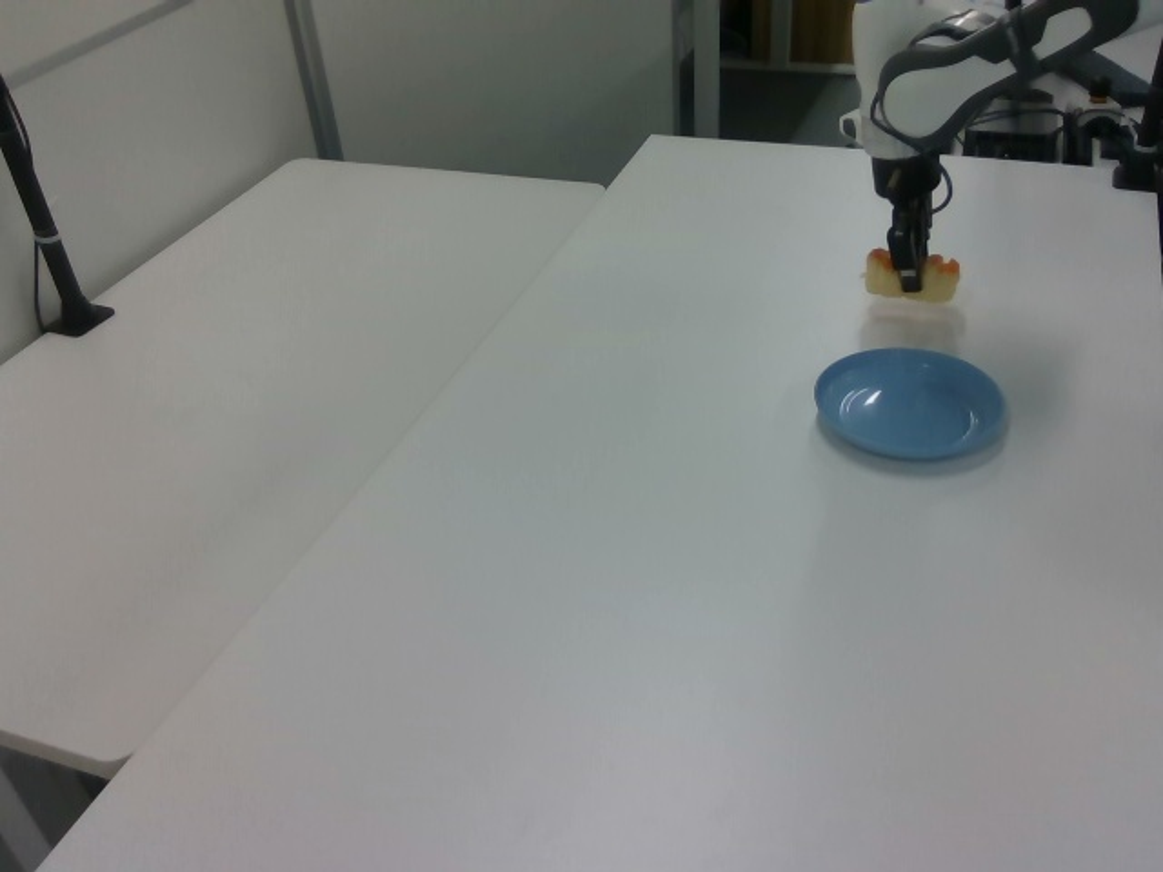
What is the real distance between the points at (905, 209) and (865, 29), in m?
0.213
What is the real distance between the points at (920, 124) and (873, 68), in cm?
13.1
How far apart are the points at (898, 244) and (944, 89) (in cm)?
24.5
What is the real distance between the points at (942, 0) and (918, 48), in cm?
9.5
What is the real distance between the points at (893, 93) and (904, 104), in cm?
1.6
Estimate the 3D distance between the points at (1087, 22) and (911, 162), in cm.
29.8
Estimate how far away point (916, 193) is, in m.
1.269
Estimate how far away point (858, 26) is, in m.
1.181
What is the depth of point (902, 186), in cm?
126.6
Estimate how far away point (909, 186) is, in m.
1.264
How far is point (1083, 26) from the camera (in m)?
0.971
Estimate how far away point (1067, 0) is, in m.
0.969
